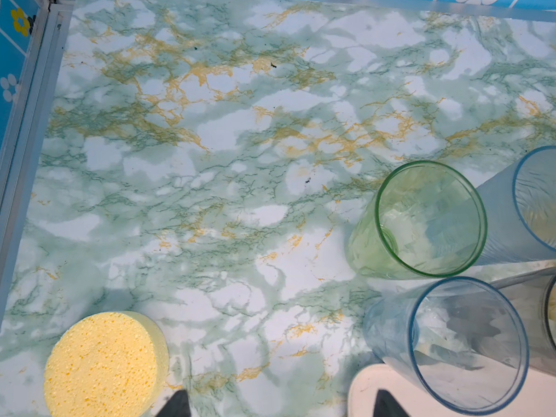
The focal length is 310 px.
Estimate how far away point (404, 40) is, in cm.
42.7
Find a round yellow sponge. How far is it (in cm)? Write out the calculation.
Location: (109, 359)
Opposite edges: (69, 329), (140, 414)
Size in pixels = √((140 - 69)² + (414 - 329)²) = 111 px
Real size ≈ 10.1 cm
Distance from the camera = focal length × real size / size in pixels = 310 × 10.1 / 111 = 28.2 cm
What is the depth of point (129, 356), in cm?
29.1
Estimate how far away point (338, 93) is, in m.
0.404
